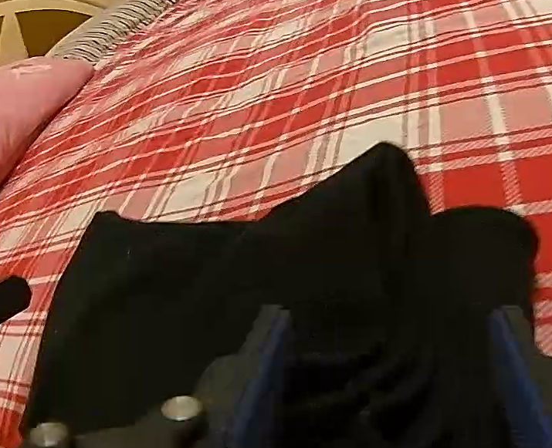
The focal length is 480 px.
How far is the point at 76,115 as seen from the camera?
0.848 m

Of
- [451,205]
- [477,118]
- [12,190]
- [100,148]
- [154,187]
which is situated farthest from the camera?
[12,190]

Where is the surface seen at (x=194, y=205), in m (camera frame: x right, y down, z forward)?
(-0.065, -0.014, 0.373)

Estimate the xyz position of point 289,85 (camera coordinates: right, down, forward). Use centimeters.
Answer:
(1.0, -13.6, 45.9)

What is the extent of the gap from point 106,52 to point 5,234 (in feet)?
2.581

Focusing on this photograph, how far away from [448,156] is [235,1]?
0.829 m

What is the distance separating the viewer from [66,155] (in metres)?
0.693

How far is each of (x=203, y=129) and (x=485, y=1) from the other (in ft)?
1.014

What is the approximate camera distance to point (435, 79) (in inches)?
12.58

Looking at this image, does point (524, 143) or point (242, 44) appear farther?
point (242, 44)

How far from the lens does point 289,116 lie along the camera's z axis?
40.5cm

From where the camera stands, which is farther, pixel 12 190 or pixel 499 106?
pixel 12 190

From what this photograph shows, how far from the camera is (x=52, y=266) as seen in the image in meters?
0.427

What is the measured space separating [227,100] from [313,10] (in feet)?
0.723

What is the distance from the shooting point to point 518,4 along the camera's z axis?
13.71 inches

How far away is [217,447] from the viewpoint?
75 millimetres

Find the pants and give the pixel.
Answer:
(305, 280)

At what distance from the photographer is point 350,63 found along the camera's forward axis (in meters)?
0.418
